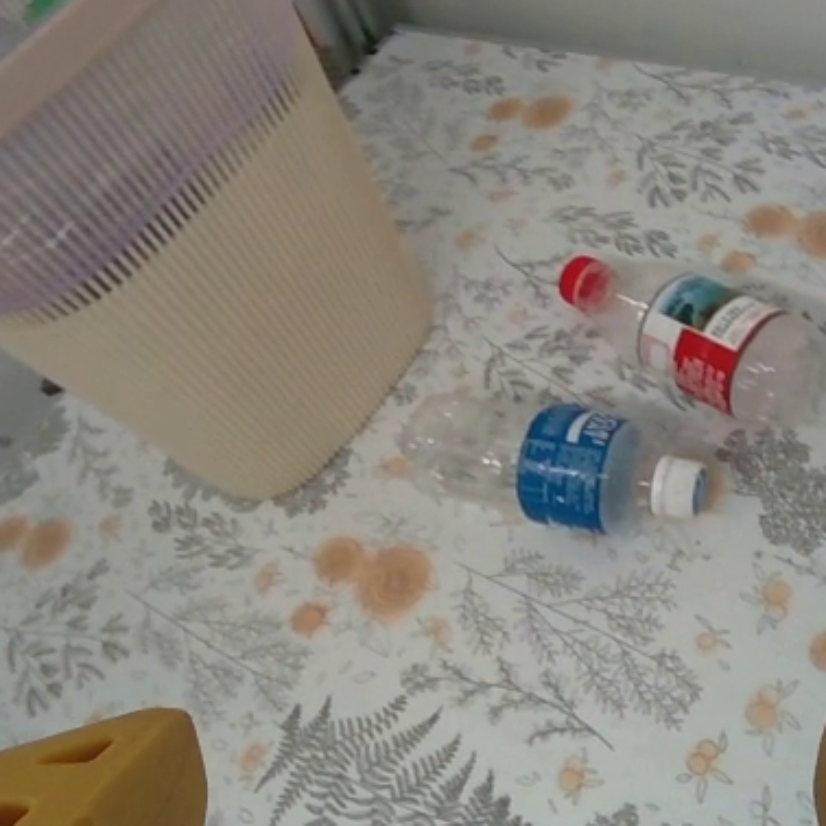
If something struck the white cap at (678, 488) on its right as seen in the photo, would the white cap at (678, 488) move toward the edge or the middle of the frame?
The middle.
In a horizontally flipped, selfie-style version of this photo, is the white cap at (678, 488) on the right or left?
Left.
